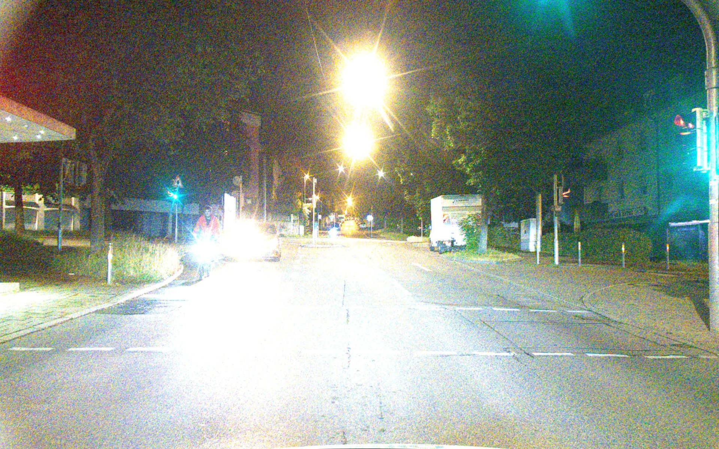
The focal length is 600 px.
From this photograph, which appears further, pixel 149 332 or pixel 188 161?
pixel 188 161

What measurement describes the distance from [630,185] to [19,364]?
4043 centimetres

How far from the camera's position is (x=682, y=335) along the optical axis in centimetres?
875

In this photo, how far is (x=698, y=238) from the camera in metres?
32.9

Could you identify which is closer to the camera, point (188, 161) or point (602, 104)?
point (602, 104)

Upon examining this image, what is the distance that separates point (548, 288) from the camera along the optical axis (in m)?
15.1

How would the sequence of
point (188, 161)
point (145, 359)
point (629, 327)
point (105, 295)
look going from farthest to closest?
point (188, 161) → point (105, 295) → point (629, 327) → point (145, 359)

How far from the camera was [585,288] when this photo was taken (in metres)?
14.9

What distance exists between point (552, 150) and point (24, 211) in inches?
1297

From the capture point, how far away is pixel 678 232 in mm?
34900

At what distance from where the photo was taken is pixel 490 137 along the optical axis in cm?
2744

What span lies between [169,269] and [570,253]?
19.9 metres

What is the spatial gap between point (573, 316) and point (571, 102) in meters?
19.7

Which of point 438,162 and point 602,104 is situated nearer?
point 602,104

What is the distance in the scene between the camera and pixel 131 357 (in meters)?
6.91

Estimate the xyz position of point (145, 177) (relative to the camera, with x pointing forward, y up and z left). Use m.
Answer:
(43.52, 3.01, 15.84)

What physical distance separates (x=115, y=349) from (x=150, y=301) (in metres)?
4.78

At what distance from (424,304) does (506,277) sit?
7140 millimetres

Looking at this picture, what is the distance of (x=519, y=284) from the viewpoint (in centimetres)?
1632

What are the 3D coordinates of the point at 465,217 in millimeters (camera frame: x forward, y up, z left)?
(31636, 166, -5237)

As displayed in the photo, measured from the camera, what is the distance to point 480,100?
25.7 meters

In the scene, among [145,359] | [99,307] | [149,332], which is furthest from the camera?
[99,307]

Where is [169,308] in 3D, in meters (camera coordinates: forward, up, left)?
(11.02, -1.52, 3.56)
